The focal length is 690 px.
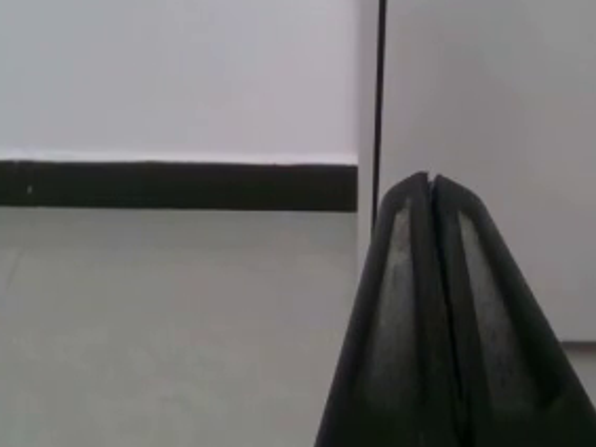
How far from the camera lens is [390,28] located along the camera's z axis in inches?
13.01

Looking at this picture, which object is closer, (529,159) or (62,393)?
(529,159)

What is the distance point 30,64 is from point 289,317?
13.67 inches

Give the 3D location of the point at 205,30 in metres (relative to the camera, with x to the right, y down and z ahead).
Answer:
(-0.083, -0.176, 0.635)

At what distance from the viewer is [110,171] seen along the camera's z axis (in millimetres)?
751

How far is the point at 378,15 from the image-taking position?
322 millimetres

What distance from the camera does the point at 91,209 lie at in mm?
796

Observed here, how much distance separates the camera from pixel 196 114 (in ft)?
2.301

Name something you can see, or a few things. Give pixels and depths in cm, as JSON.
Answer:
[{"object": "floor", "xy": [20, 391], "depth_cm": 67.0}]

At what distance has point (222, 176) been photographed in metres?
0.745

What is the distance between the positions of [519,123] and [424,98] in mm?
57

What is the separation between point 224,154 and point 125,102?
11.1cm

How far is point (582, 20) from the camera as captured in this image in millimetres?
319

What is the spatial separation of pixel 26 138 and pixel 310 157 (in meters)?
0.293

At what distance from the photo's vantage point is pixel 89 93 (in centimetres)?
69.3

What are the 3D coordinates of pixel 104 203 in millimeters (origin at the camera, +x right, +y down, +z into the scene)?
(-211, -22, 780)

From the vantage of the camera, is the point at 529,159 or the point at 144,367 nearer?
the point at 529,159

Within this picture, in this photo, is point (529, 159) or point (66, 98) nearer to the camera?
point (529, 159)
